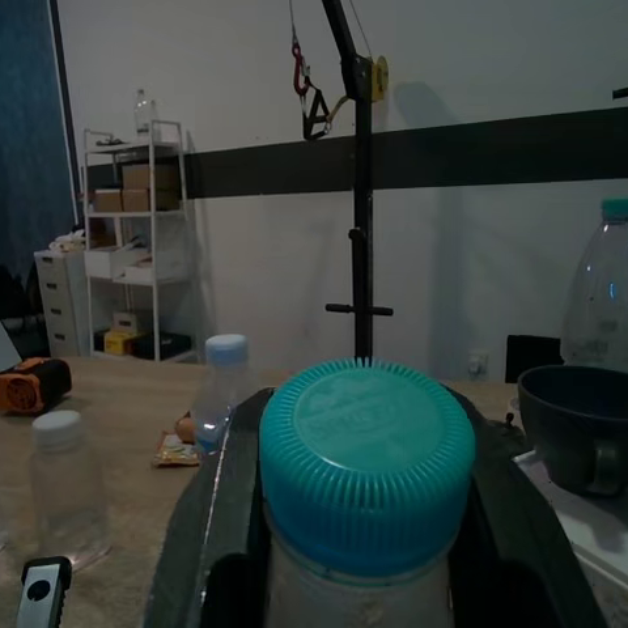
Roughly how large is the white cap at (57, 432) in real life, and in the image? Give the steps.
True size ≈ 3.3 cm
Endpoints: (57, 411), (57, 449)
Apparent size = 449 - 411 = 38 px
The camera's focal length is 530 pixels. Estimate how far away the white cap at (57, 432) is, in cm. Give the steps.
Depth = focal length × true size / apparent size = 530 × 3.3 / 38 = 46.0 cm
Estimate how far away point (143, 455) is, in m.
0.634
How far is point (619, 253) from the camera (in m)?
0.490
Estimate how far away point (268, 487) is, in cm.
6.8
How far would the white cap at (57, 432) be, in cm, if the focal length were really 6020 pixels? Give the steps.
Depth = focal length × true size / apparent size = 6020 × 3.3 / 38 = 522.8 cm
